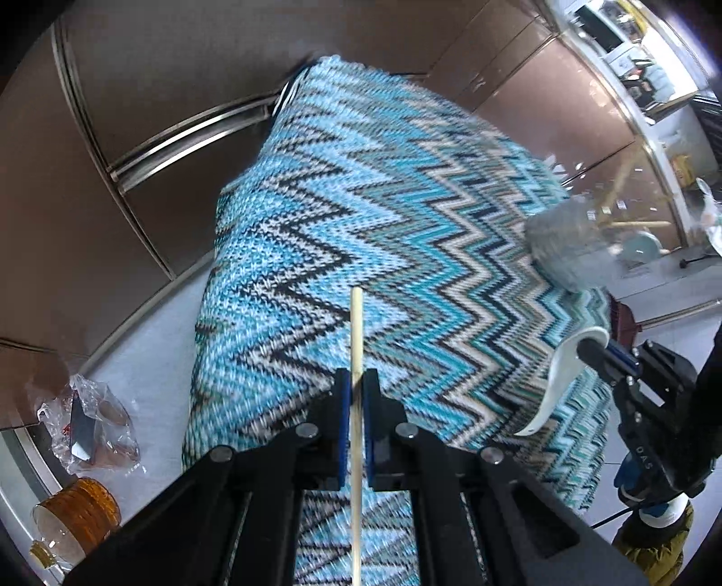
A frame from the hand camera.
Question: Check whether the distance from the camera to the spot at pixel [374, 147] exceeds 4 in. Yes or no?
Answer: Yes.

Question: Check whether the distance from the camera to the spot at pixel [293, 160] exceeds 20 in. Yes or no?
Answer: No.

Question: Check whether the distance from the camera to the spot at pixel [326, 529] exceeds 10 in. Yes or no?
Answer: No.

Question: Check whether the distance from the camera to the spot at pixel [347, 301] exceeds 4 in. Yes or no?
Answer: Yes.

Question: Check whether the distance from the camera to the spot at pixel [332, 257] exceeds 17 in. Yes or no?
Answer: No.

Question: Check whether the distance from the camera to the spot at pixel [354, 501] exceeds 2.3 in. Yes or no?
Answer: Yes.

